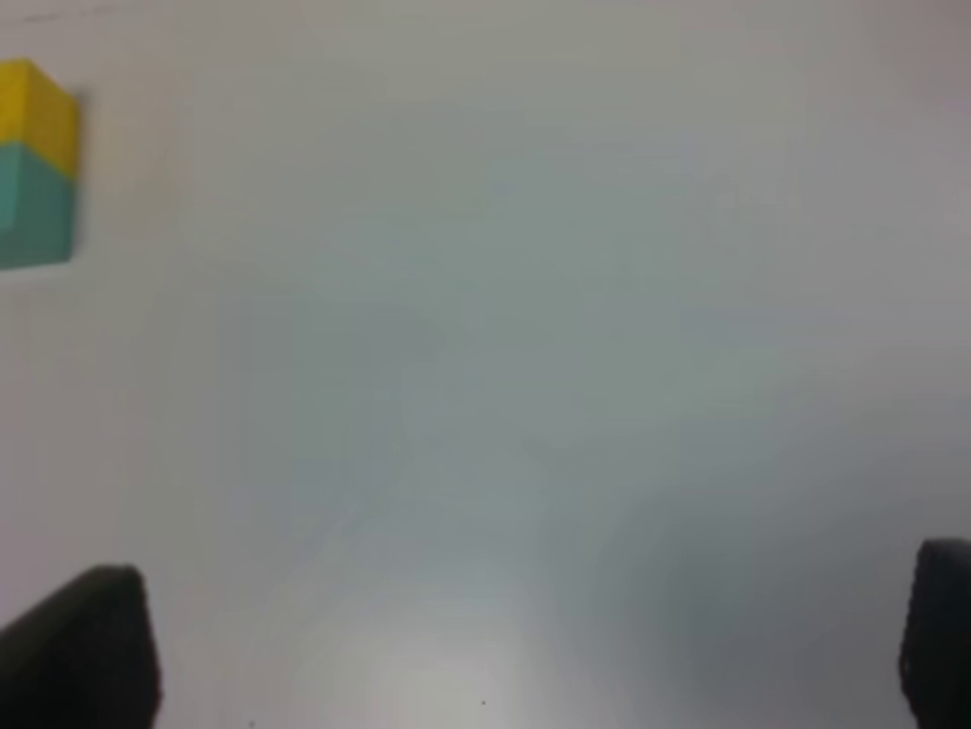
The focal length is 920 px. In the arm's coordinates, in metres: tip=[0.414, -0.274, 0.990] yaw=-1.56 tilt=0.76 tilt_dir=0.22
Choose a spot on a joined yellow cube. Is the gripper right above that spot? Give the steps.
Joined yellow cube: pixel (41, 107)
Spot straight below the gripper: (600, 661)
Offset right in the image ≈ -0.224 m
Offset up in the image ≈ 0.228 m
Image right, in the arm's axes = (cos(yaw), sin(yaw)) = (cos(-1.56), sin(-1.56)) = (0.011, -1.000)
Image up, in the arm's axes = (-sin(yaw), cos(yaw)) = (1.000, 0.011)
Move = offset right × image right + offset up × image up = -0.224 × (0.011, -1.000) + 0.228 × (1.000, 0.011) = (0.226, 0.227) m
Goal = tip + move = (0.414, -0.274) + (0.226, 0.227) = (0.640, -0.047) m
Length of the move = √(0.226² + 0.227²) = 0.320 m
Lined up (within 0.02 m)? 0.320 ≥ 0.02, so no
